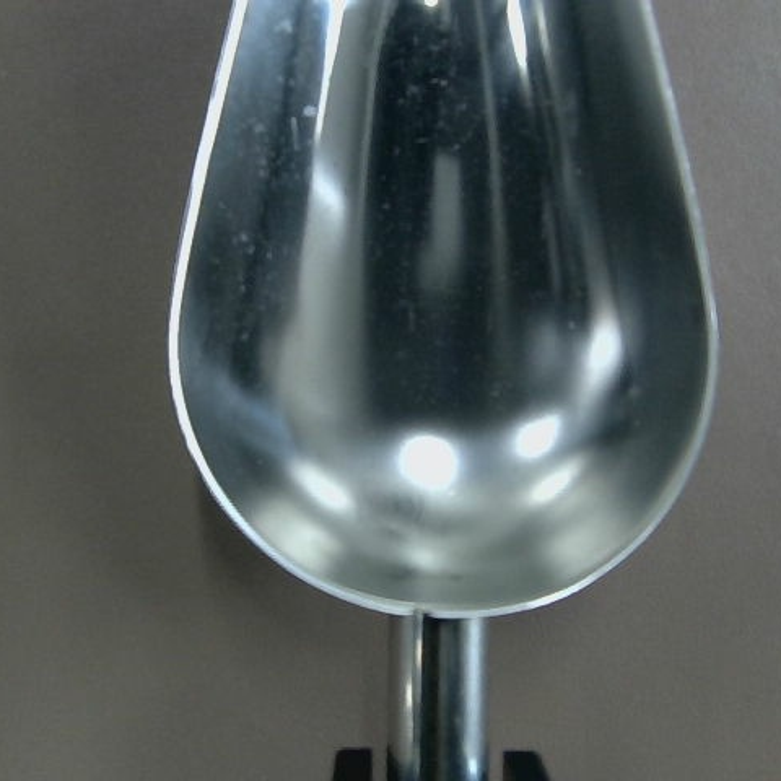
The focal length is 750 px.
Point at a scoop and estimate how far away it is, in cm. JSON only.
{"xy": [443, 318], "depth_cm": 16.1}
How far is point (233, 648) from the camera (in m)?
0.18
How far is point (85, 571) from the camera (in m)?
0.18
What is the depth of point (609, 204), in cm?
16.7
